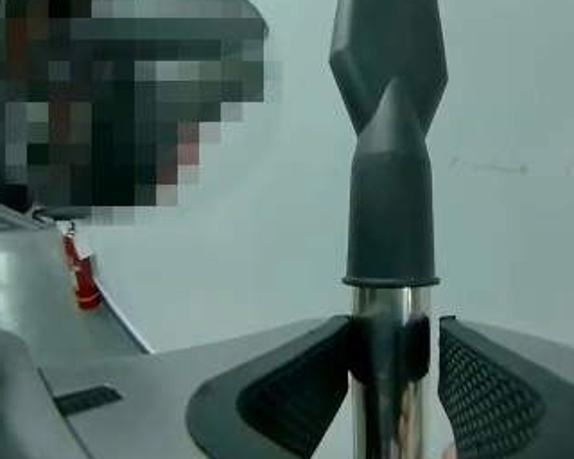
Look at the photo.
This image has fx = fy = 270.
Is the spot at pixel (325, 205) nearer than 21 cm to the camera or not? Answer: no
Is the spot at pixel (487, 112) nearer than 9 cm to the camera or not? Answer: no
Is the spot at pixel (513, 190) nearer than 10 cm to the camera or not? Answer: no
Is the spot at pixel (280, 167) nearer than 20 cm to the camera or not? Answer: no
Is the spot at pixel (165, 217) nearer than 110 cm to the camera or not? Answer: yes
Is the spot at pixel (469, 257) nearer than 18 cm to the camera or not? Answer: no
